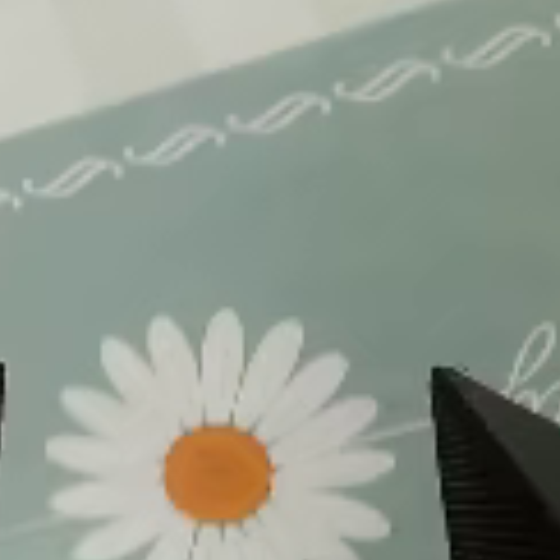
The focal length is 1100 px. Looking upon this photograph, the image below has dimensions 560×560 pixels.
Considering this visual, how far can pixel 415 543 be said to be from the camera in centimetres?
39.0

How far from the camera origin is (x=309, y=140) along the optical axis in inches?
13.70

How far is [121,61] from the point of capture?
1.115 ft

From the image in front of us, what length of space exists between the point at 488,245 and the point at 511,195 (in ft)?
0.059

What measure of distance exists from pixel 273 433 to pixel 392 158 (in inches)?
4.04

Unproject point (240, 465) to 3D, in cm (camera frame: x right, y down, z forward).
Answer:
(-1.3, 6.4, 38.2)

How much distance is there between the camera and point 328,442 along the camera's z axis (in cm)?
38.0

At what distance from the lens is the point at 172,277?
14.25 inches

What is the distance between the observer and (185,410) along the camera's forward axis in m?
0.376

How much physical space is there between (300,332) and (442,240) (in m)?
0.056

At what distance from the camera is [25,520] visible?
388mm

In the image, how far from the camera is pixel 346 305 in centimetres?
36.5

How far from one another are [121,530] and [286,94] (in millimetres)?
163

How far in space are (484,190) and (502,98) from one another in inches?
1.17

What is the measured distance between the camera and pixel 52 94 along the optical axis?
34.3 cm

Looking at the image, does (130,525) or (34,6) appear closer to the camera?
(34,6)

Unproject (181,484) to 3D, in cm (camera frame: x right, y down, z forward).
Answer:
(-3.4, 7.1, 38.4)

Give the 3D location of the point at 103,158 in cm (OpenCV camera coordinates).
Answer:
(-5.6, -3.9, 35.0)

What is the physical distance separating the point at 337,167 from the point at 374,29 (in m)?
0.045
